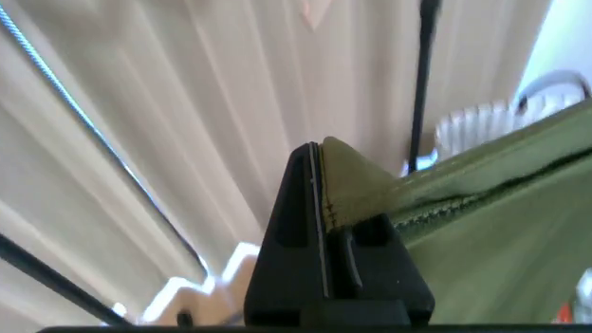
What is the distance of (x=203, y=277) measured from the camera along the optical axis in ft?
3.47

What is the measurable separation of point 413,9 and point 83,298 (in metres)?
0.93

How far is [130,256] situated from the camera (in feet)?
2.98

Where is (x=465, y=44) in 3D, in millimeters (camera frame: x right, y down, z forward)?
(513, -372, 936)

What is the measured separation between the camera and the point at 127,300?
952mm

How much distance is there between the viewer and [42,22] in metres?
0.48

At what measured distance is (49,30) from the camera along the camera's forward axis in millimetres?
489

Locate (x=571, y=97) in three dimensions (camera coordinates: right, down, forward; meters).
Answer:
(0.670, -0.168, 0.751)

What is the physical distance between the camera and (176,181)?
80.8 centimetres

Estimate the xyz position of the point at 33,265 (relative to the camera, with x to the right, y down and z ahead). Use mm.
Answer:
(-372, 140, 434)

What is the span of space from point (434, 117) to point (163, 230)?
934 millimetres

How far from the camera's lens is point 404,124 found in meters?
1.02

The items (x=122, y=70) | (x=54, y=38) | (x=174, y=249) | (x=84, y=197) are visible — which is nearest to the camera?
(x=54, y=38)

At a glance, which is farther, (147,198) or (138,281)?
(138,281)

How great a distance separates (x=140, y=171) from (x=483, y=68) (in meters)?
1.11

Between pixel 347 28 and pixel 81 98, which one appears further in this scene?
pixel 347 28

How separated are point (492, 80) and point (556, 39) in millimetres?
205

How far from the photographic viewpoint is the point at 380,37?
788 millimetres

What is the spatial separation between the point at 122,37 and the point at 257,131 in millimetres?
360

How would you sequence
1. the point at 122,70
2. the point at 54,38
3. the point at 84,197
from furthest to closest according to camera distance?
the point at 84,197 → the point at 122,70 → the point at 54,38

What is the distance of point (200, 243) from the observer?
95.7cm

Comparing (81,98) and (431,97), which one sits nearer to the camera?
(81,98)

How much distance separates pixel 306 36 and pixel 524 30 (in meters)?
0.81
